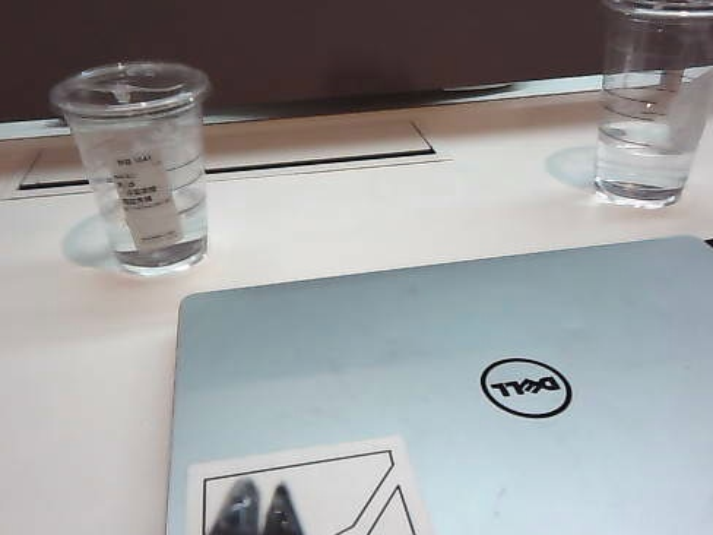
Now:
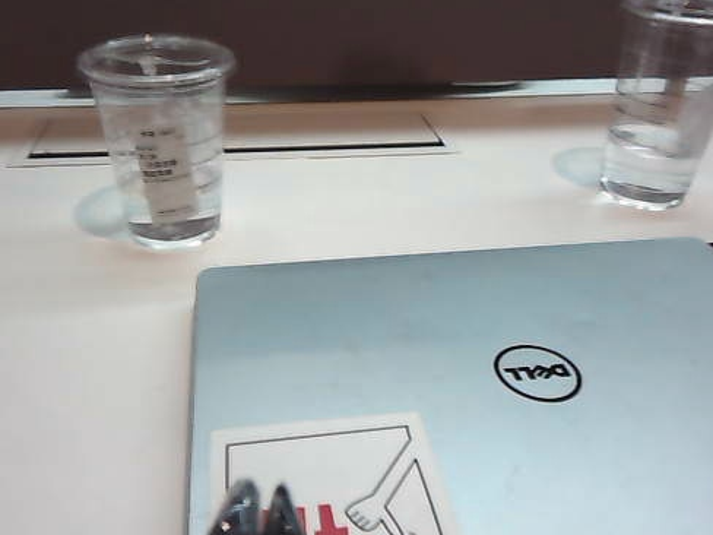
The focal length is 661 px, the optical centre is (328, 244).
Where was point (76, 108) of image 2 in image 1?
[65, 137]
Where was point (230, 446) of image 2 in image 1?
[207, 481]
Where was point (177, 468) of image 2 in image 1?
[158, 505]
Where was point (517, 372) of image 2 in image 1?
[505, 387]
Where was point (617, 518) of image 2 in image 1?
out of view
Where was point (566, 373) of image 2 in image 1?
[555, 386]
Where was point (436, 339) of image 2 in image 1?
[421, 357]
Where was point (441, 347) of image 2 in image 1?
[427, 364]
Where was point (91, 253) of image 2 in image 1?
[77, 284]
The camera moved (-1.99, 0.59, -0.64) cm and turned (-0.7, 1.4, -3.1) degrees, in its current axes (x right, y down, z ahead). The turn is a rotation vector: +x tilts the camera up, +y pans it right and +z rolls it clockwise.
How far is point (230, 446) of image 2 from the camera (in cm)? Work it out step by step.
In image 1: (207, 481)
Lens distortion: small
With the camera's turn undone = (207, 481) rotated by (0.7, -1.4, 3.1) degrees = (178, 466)
Parallax in x = 178 - 230 = -52 px
Pixels from centre = 178 - 328 = -150 px
Depth = (focal length · move right - pixels from centre · move ahead) / parallax = (661 · (-1.99) - (-150) · (-0.64)) / (-52) = (-1315.39 - 96) / (-52) = -1411.39 / (-52) = 27.1 cm
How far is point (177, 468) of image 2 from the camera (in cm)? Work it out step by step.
In image 1: (158, 505)
Lens distortion: small
With the camera's turn undone = (158, 505) rotated by (0.7, -1.4, 3.1) degrees = (128, 487)
Parallax in x = 128 - 177 = -49 px
Pixels from centre = 128 - 328 = -200 px
Depth = (focal length · move right - pixels from centre · move ahead) / parallax = (661 · (-1.99) - (-200) · (-0.64)) / (-49) = (-1315.39 - 128) / (-49) = -1443.39 / (-49) = 29.5 cm
